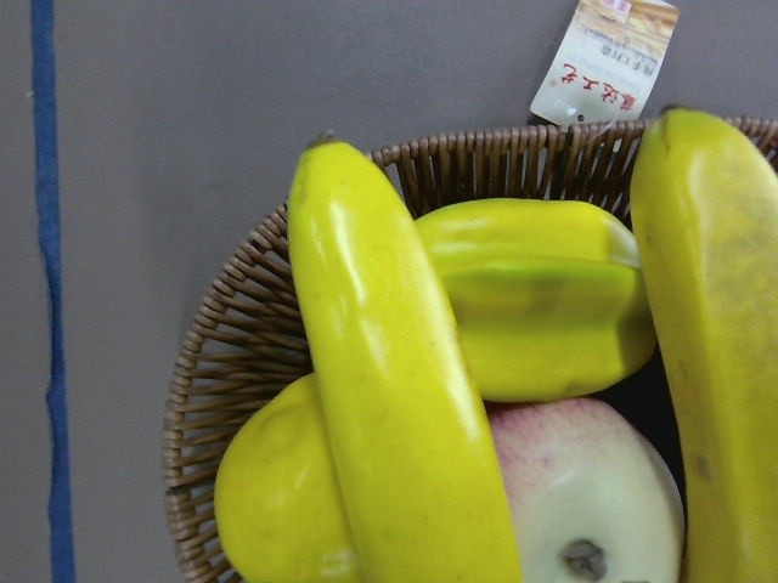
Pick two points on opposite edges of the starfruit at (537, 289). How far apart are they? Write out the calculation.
Actual size: about 6.8 cm
Opposite edges: (519, 200), (559, 398)
Size in pixels = sqrt((559 - 519)^2 + (398 - 200)^2) = 202 px
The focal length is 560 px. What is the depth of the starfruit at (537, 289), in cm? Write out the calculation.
Depth = focal length * actual size / size in pixels = 560 * 6.8 / 202 = 18.9 cm
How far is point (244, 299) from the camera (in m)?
0.21
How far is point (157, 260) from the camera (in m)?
0.24
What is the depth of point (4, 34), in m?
0.24
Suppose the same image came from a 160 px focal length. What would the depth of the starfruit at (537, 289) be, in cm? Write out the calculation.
Depth = focal length * actual size / size in pixels = 160 * 6.8 / 202 = 5.4 cm
